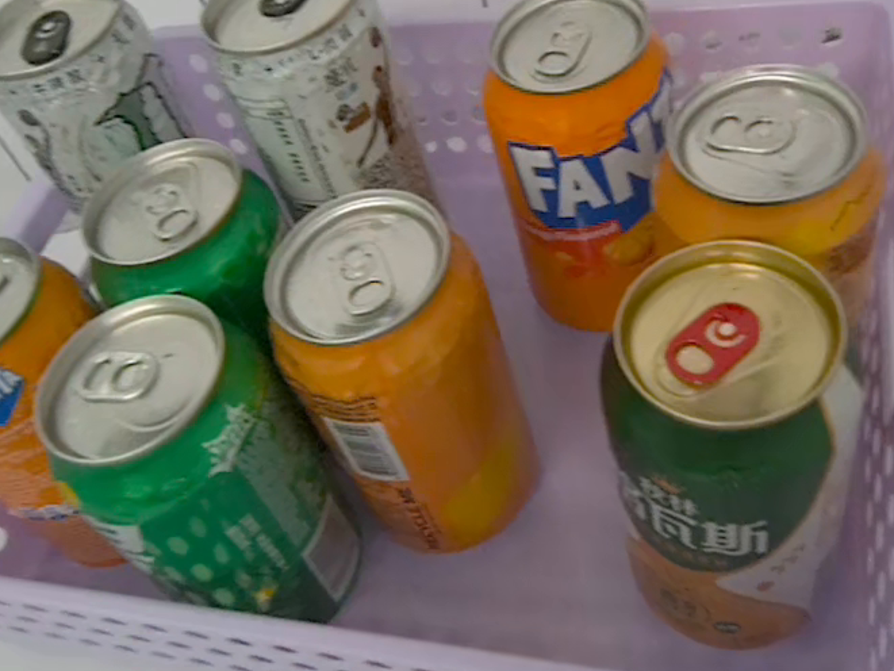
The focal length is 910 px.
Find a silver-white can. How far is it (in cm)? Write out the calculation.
Pixel: (71, 62)
Edge pixels: (12, 124), (149, 34)
Span in pixels = sqrt((149 - 12)^2 + (124 - 34)^2) = 164 px
True span ≈ 5.6 cm
Depth = focal length * true span / span in pixels = 910 * 5.6 / 164 = 31.1 cm
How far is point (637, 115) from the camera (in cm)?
30.0
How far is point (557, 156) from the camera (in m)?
0.304
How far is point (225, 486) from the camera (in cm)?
25.3
